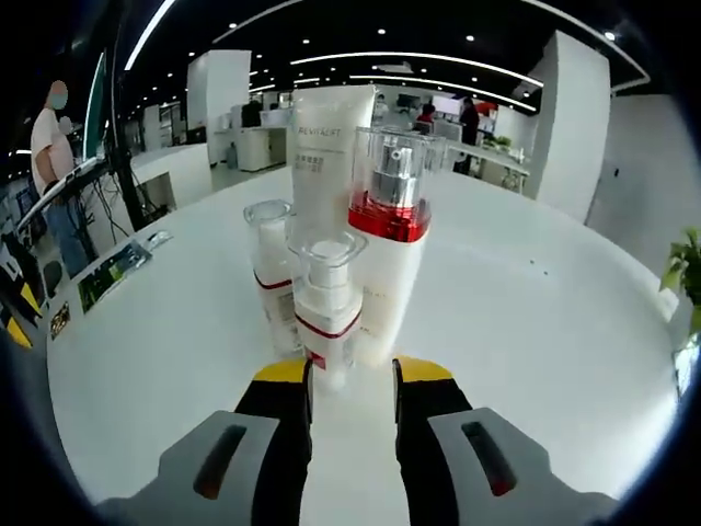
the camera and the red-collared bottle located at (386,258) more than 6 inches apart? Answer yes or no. No
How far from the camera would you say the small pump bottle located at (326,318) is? About 3.8 inches
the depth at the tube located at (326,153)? About 4.5 inches
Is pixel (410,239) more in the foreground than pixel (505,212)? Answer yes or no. Yes
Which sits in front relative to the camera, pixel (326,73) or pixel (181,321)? Pixel (181,321)
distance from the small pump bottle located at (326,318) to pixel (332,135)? About 3.6 inches
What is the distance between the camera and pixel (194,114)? About 121.9 inches
